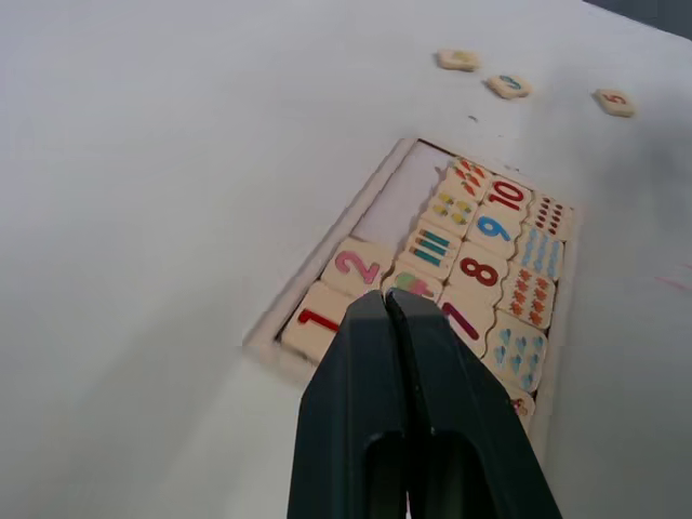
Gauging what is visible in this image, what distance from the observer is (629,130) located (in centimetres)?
36.7

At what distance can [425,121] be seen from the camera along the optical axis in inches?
12.42

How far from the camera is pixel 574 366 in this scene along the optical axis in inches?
8.06

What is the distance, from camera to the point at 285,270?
20.8 centimetres

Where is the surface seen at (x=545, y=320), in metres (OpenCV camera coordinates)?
(0.100, 0.031, 0.213)

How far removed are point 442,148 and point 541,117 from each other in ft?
0.39

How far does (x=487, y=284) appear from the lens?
22.0cm

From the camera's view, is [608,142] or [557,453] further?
[608,142]

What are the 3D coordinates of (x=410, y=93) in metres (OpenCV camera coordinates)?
(0.051, -0.132, 0.337)

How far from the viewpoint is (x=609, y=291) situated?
0.24 metres

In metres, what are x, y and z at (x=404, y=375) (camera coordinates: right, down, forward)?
(0.010, 0.019, 0.070)

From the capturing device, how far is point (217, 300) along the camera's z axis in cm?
19.0

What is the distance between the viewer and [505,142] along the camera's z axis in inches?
12.64

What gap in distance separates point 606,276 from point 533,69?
0.25 metres

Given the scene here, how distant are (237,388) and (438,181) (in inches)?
7.01

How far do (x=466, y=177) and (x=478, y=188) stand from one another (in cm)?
1.1

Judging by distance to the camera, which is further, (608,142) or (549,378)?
(608,142)

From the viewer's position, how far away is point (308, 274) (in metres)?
0.21

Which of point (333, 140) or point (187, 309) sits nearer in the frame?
point (187, 309)

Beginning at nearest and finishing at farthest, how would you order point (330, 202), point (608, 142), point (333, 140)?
point (330, 202) → point (333, 140) → point (608, 142)

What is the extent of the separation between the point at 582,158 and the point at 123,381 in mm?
338

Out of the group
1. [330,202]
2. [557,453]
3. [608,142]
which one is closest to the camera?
[557,453]

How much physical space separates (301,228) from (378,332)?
158 mm
